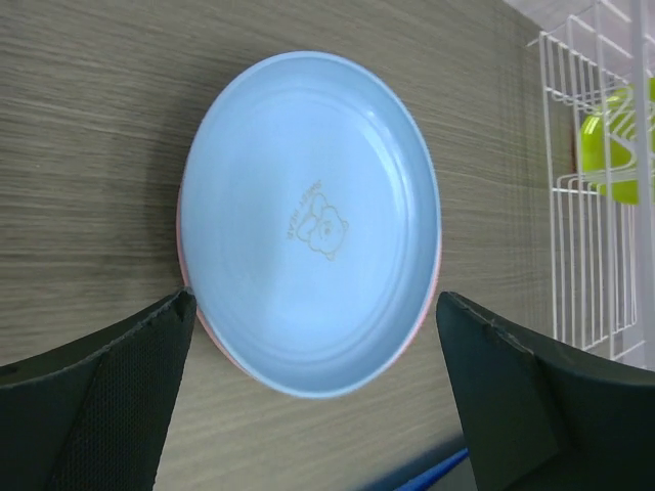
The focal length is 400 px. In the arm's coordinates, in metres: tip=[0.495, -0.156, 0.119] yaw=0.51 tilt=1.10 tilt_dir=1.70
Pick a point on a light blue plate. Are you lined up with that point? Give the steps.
Light blue plate: at (310, 217)
Going straight down, the gripper lands at: (230, 293)
Error right in the picture ≈ 0.053 m
Error up in the picture ≈ 0.047 m
Picture right, in the arm's axes = (cos(yaw), sin(yaw)) = (cos(0.51), sin(0.51)) = (0.873, 0.488)
Picture up, in the arm's axes = (-sin(yaw), cos(yaw)) = (-0.488, 0.873)
Move = error right × picture right + error up × picture up = 0.053 × (0.873, 0.488) + 0.047 × (-0.488, 0.873) = (0.023, 0.067) m
Target = tip + move = (0.495, -0.156) + (0.023, 0.067) = (0.518, -0.089) m
Distance to move = √(0.023² + 0.067²) = 0.071 m
Lined up (within 0.02 m)? 0.071 ≥ 0.02, so no
